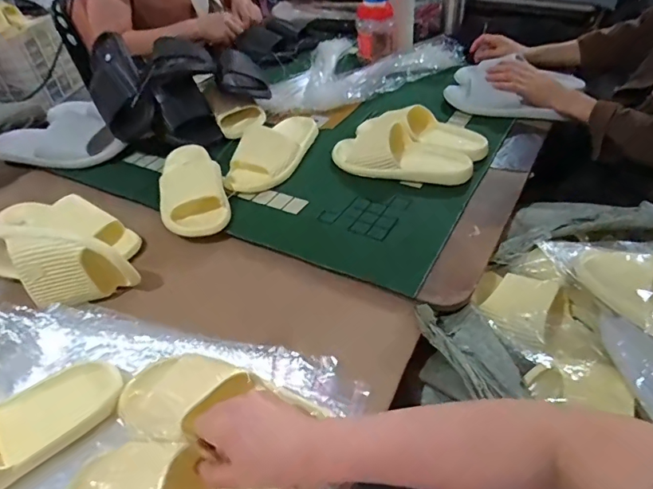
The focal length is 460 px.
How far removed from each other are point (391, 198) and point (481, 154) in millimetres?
196

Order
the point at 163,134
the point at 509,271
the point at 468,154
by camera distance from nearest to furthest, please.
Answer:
the point at 509,271 < the point at 468,154 < the point at 163,134

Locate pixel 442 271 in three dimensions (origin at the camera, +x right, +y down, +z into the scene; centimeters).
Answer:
(15.9, 3.8, 62.0)

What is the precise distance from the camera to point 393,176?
78.8 cm

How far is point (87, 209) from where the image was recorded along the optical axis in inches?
28.60

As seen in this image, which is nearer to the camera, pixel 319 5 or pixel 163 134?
pixel 163 134

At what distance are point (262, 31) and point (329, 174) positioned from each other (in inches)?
26.27

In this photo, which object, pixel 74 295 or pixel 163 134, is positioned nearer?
pixel 74 295

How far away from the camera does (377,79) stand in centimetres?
106.9

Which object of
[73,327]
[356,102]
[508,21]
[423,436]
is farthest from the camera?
[508,21]

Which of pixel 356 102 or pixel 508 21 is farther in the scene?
pixel 508 21

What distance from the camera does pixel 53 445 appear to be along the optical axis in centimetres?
48.4

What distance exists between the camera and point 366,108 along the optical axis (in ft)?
3.34

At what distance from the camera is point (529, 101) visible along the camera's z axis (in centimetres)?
91.8

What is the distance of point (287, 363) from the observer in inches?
21.17

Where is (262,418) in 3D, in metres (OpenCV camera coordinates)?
(-0.057, 0.158, 0.421)

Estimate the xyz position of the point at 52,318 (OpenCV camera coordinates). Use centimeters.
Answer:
(-33.7, 9.2, 59.2)

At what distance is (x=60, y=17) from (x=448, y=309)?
58.84 inches

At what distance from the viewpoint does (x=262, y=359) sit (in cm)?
53.6

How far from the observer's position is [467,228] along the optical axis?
0.69 meters

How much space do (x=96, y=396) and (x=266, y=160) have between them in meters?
0.44

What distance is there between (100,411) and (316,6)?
4.603 feet

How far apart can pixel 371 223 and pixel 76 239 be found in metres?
0.40
